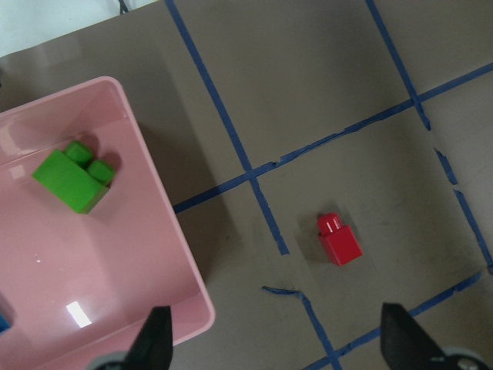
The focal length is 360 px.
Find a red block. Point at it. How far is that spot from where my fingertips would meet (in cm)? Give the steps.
Where the fingertips would meet: at (274, 314), depth ≈ 16.0 cm
Red block: at (336, 237), depth ≈ 40.6 cm
Forward = object depth - fingertip depth = 40.6 - 16.0 = 24.6 cm
Right of the fingertips ≈ 8.8 cm
Down from the fingertips ≈ 0.1 cm
Distance = sqrt(forward^2 + right^2 + down^2) = sqrt(24.6^2 + 8.8^2 + 0.1^2) = 26.1 cm
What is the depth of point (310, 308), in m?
0.429
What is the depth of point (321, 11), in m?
0.457
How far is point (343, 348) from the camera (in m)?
0.431
